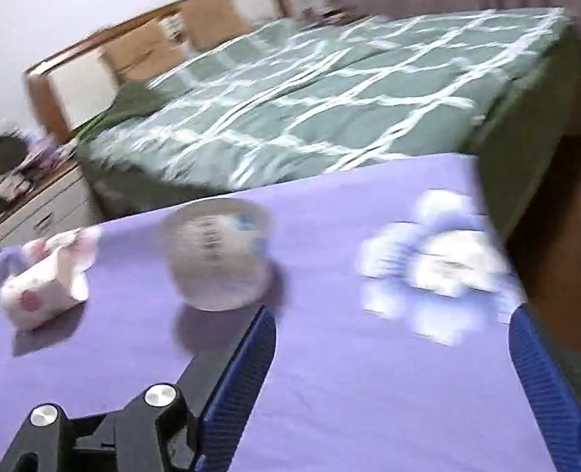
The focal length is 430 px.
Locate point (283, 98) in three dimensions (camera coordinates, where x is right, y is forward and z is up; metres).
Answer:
(-0.033, 1.317, 0.433)

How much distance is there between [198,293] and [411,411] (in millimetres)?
169

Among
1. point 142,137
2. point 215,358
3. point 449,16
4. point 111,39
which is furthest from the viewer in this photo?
point 111,39

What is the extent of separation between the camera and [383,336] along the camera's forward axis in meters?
0.255

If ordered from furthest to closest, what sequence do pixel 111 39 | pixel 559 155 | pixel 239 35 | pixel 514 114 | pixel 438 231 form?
pixel 239 35 → pixel 111 39 → pixel 559 155 → pixel 514 114 → pixel 438 231

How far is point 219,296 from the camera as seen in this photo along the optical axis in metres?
0.301

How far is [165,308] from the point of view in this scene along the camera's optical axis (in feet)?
1.149

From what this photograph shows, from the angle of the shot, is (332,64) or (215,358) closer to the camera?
(215,358)

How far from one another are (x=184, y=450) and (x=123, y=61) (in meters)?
2.443

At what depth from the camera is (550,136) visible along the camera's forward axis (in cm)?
122.2

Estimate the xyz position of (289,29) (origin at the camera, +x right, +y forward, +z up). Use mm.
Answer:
(-52, 2446, 1270)

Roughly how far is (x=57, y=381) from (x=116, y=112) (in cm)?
186.1

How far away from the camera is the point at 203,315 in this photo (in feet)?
1.078

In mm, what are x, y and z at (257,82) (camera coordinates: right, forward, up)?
(-145, 1597, 589)

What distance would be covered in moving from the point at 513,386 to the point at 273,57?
2.070m

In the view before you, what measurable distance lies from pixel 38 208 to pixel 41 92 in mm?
660

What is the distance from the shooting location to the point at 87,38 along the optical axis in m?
2.074

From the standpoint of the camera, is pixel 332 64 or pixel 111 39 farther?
pixel 111 39

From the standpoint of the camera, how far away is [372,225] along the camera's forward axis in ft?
1.095

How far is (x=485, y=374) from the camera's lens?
206 mm

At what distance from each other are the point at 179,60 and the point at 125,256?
6.885 ft

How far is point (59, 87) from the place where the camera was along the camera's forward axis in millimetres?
2005

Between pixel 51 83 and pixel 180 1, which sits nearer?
pixel 51 83
